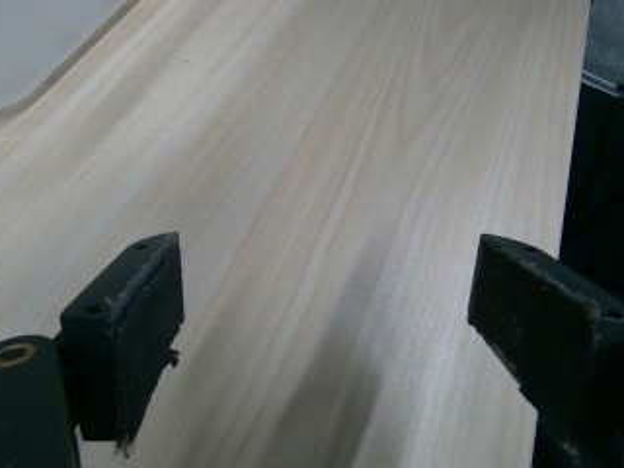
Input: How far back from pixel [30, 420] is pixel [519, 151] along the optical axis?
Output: 133 mm
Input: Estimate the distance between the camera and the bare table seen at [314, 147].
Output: 162 mm
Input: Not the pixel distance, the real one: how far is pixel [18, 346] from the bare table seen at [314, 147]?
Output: 120 mm
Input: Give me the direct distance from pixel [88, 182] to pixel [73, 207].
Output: 10 mm
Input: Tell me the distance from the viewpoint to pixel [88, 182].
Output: 137 mm
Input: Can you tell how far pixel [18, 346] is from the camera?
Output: 62 mm
